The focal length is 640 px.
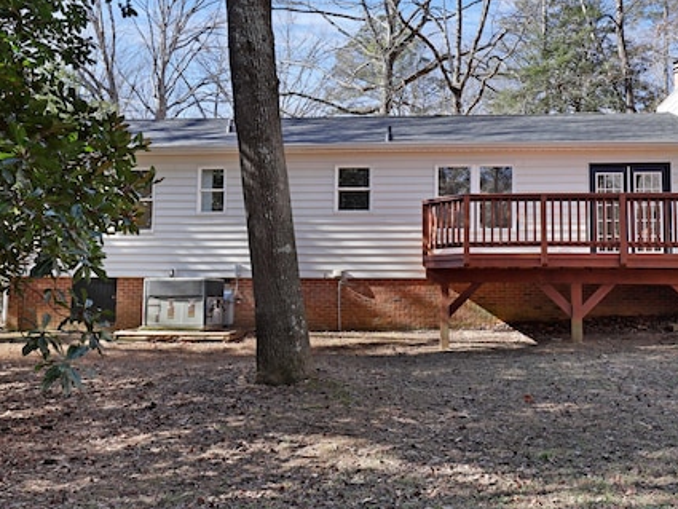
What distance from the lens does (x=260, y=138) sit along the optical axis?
6.36 m

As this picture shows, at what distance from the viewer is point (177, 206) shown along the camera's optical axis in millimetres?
12038

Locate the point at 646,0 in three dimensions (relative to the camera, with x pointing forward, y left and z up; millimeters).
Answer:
(23250, -11756, 9698)

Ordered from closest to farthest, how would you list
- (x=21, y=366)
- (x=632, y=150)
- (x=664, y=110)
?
(x=21, y=366) → (x=632, y=150) → (x=664, y=110)

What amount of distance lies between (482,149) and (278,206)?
5.78 meters

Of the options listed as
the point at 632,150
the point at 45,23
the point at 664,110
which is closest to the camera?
the point at 45,23

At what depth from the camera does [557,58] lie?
23.5 m

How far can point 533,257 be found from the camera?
893cm

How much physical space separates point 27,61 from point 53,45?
1.77 metres

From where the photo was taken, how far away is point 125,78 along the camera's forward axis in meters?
24.3

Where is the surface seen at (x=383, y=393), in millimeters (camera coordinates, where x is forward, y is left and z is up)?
(6251, -443, -1352)

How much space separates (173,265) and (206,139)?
2.42 meters

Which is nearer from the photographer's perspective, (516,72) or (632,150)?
(632,150)

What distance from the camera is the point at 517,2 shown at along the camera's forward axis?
2359 centimetres

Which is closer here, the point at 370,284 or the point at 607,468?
the point at 607,468

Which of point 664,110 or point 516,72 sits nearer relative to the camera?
point 664,110

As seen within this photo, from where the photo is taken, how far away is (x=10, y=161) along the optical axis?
2802 millimetres

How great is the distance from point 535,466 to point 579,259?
16.6 ft

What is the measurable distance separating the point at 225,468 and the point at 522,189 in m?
8.12

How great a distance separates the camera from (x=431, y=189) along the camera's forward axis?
37.2ft

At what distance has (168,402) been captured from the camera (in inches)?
242

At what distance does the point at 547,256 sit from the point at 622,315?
3.25 m

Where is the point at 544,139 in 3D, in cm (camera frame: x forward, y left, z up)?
(1086, -360, 201)
